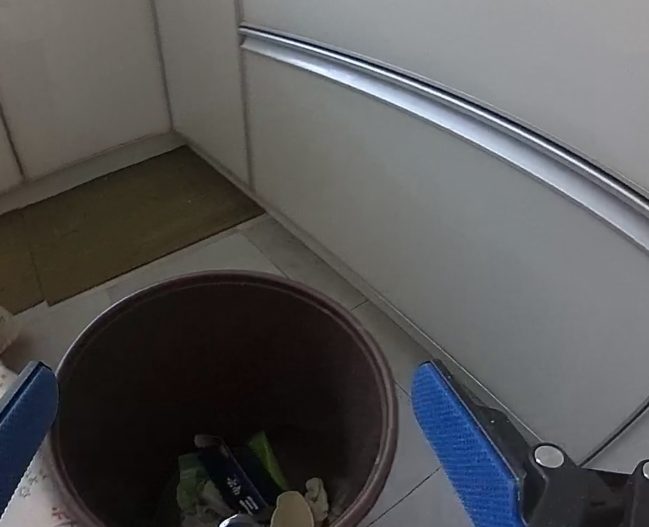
Q1. How far into the scene is the spot at 106,340, counting from the camera?
A1. Looks like 13.0 inches.

Q2. Distance, the spot at 46,148 to the spot at 106,340?
A2. Estimated: 30.0 inches.

Q3. How far back from the lens is the spot at 35,333?
A3. Estimated at 25.2 inches.

Q4. What depth does the camera see the spot at 155,1 at?
A4. That's 31.6 inches.

